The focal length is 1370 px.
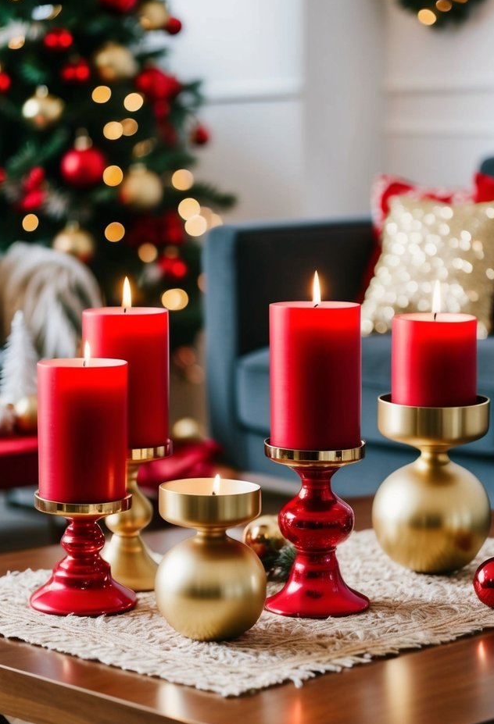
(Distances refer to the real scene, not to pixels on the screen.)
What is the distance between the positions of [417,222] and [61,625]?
6.59 ft

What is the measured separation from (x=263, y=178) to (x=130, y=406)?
9.16 feet

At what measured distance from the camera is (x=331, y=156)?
13.7ft

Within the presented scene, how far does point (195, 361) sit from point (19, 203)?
2.70 feet

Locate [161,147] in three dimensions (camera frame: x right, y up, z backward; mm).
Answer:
(-250, 627, -3980)

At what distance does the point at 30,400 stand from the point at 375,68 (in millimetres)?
1996

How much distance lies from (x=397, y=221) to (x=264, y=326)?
40 cm

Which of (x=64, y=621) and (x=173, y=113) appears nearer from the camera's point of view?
(x=64, y=621)

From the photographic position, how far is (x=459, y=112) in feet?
13.4

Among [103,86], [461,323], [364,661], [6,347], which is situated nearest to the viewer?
[364,661]

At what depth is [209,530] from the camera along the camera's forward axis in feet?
4.24

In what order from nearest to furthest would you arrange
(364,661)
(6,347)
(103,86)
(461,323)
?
(364,661), (461,323), (6,347), (103,86)

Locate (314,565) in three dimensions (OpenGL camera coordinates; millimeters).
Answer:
(69, -207, -1406)

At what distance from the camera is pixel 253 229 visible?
3211mm

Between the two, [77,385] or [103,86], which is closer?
[77,385]

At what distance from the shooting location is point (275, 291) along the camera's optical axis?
326 cm

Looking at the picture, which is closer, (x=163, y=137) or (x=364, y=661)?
(x=364, y=661)

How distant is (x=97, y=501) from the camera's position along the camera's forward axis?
1355 millimetres

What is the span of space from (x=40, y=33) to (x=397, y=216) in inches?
47.0

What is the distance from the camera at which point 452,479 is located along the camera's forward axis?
60.7 inches

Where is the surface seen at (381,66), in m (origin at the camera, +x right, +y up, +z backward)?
(0.42, 0.93, -4.28)

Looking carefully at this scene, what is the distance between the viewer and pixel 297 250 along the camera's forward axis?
3.30 meters

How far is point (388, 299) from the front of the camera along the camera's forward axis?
10.4 ft
